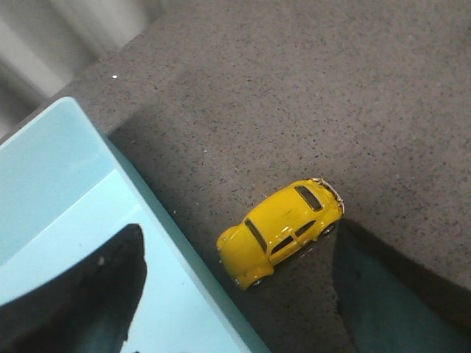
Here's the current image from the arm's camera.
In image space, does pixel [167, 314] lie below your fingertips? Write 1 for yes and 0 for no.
1.
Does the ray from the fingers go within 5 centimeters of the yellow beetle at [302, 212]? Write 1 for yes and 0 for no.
0
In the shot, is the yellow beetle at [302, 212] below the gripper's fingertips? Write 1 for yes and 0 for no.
0.
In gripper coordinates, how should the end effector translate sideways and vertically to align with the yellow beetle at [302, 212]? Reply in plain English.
In gripper coordinates, pointing the fingers straight at the yellow beetle at [302, 212] calls for a shift of 0.051 meters right and 0.057 meters down.
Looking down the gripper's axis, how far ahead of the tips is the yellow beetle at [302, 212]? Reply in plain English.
For the fingertips to be even with the yellow beetle at [302, 212], the arm must advance 0.139 meters.
